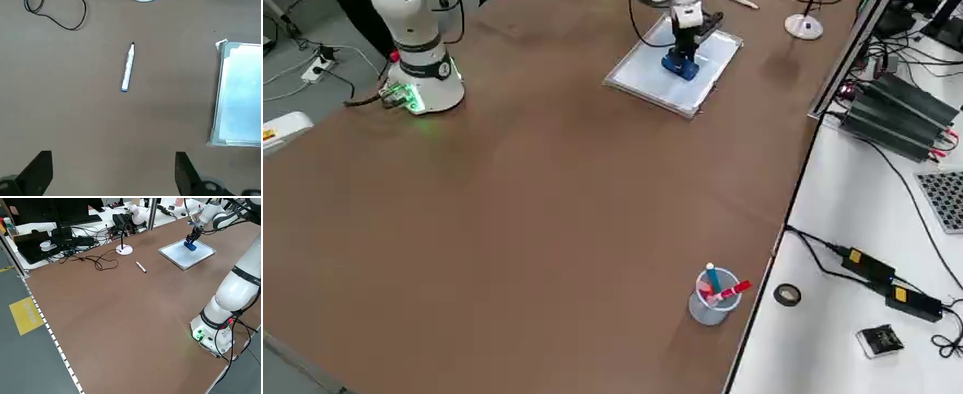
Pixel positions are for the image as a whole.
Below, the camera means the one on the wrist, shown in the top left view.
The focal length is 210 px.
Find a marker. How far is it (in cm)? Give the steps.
Position in the image: (127, 68)
Opposite edges: (124, 91), (133, 41)
Size in the image = √((133 − 124)² + (91 − 41)²) = 51 px
Real size ≈ 13.6 cm
Depth = focal length × real size / size in the image = 210 × 13.6 / 51 = 56.0 cm
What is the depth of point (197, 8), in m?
0.557
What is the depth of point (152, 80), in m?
0.584
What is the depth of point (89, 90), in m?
0.584
